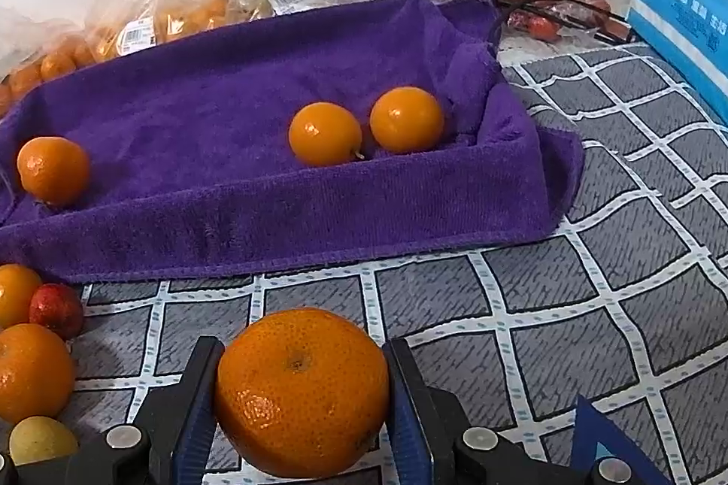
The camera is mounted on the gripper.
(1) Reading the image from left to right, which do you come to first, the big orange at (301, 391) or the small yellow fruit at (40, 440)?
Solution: The small yellow fruit.
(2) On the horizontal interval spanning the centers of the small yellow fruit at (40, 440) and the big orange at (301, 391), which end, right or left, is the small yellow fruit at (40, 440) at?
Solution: Left.
